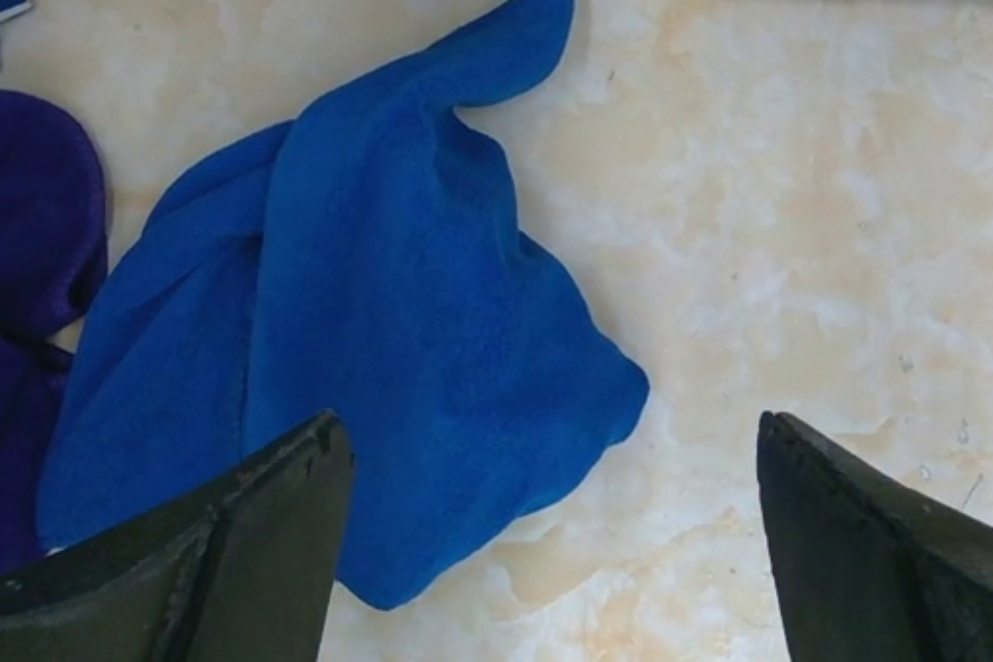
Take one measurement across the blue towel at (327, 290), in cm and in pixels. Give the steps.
True span ≈ 16.5 cm
Opposite edges: (244, 140), (473, 551)
Apparent span = √((473 - 244)² + (551 - 140)²) = 470 px
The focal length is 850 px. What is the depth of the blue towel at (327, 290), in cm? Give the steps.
Distance = focal length × true span / apparent span = 850 × 16.5 / 470 = 29.8 cm
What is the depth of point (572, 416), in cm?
30.0
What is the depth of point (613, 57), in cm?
37.0
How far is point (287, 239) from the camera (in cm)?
27.7
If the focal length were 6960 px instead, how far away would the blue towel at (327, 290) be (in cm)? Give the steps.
Distance = focal length × true span / apparent span = 6960 × 16.5 / 470 = 244.3 cm
